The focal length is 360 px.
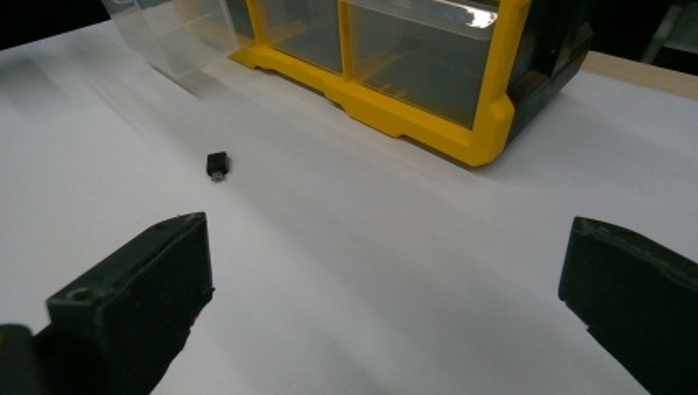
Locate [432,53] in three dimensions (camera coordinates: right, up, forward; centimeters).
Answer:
(5.3, 9.2, 22.7)

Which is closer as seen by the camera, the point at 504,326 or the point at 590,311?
the point at 590,311

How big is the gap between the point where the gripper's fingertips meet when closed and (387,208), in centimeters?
11.9

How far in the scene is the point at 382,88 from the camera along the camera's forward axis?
27.8 centimetres

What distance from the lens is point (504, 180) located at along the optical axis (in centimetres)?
23.9

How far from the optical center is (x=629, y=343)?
0.072m

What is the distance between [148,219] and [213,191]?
0.045 m

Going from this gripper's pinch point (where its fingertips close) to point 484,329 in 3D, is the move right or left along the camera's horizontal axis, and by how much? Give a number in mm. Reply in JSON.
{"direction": "right", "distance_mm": 57}

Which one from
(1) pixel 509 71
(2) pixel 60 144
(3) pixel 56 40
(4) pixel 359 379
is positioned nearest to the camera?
(4) pixel 359 379

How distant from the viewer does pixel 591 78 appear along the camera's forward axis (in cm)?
31.9

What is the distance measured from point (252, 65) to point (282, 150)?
0.478 feet

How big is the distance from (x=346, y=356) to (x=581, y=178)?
0.623 ft

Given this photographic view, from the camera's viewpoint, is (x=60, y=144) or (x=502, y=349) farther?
(x=60, y=144)

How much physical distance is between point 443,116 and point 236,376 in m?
0.202

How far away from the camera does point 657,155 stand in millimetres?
245

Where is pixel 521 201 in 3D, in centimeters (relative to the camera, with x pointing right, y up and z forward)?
(10.9, -0.3, 22.5)

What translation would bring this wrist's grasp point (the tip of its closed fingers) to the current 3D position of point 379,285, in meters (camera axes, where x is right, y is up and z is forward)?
(0.008, -0.041, 0.080)

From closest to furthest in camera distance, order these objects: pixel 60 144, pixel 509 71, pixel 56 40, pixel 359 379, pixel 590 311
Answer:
1. pixel 590 311
2. pixel 359 379
3. pixel 509 71
4. pixel 60 144
5. pixel 56 40

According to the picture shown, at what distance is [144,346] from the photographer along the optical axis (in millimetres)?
63

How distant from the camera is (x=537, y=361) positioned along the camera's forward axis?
15.9 cm

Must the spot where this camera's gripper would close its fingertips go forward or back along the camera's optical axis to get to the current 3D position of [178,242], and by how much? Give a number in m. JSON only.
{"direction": "back", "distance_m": 0.039}

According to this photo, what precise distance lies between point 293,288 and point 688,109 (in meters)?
0.329

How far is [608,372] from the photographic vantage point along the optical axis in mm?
154

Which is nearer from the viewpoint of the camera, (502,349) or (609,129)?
(502,349)

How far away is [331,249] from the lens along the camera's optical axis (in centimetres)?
21.1

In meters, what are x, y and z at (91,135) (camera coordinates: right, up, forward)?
(-0.227, 0.054, 0.314)
